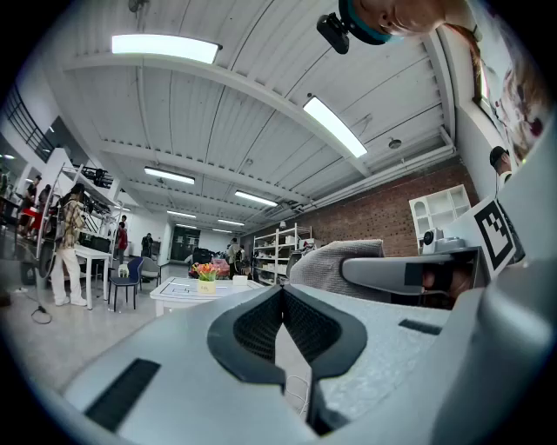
In camera coordinates, the surface at column 191, row 259 has a depth of 3.19m.
Of the surface at column 301, row 130 and the surface at column 195, row 255, the one farther from the camera is the surface at column 195, row 255.
Of the surface at column 385, row 237 and the surface at column 333, row 257, the more remote from the camera is the surface at column 385, row 237.
Of the pair the surface at column 234, row 142 and the surface at column 338, row 268, the one farther out is the surface at column 234, row 142.
The real-world distance between the surface at column 338, row 268 and the surface at column 385, row 237 is approximately 3.06m.
The surface at column 191, row 259 and the surface at column 234, row 142 are 3.18m apart.
